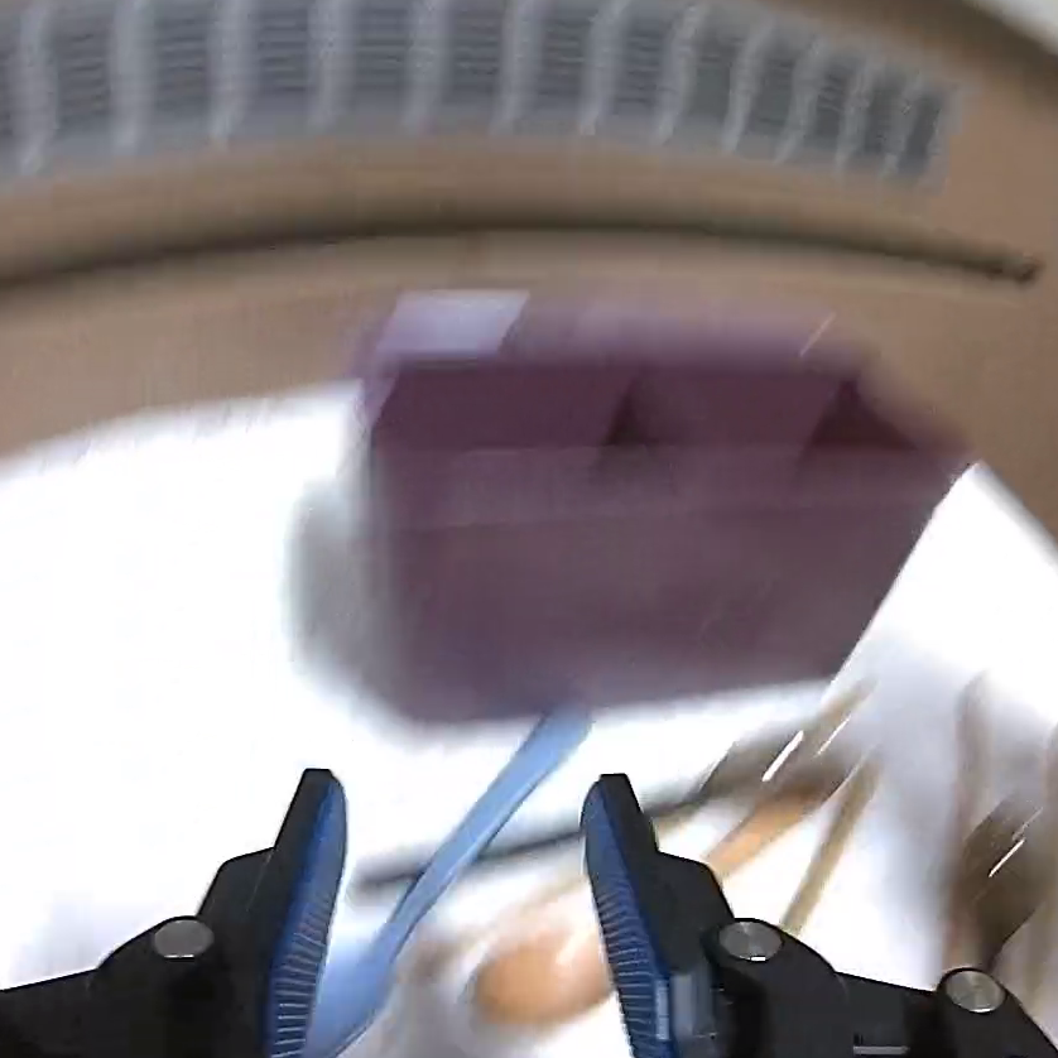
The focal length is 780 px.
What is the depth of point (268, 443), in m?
0.336
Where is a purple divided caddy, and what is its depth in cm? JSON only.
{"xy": [648, 539], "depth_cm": 19.5}
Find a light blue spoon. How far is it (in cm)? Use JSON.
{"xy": [457, 854], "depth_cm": 22.5}
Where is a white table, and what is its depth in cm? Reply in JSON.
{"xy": [53, 689], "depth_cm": 25.1}
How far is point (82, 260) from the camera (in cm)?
26.8
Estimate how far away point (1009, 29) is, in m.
0.277
